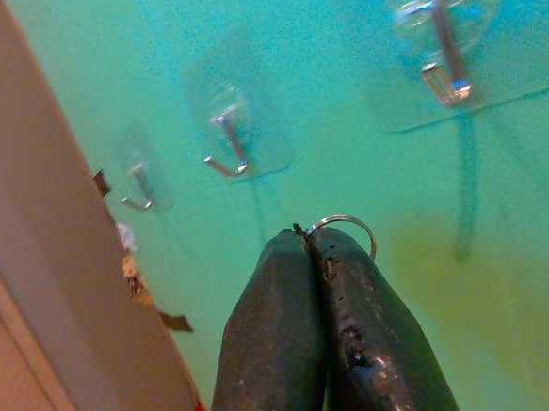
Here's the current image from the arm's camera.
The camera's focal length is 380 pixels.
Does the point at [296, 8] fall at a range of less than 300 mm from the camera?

Yes.

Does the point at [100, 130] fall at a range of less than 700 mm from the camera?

Yes.

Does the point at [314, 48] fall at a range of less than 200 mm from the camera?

Yes.

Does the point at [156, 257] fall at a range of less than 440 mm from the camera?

Yes.

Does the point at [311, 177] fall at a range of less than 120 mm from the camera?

No.

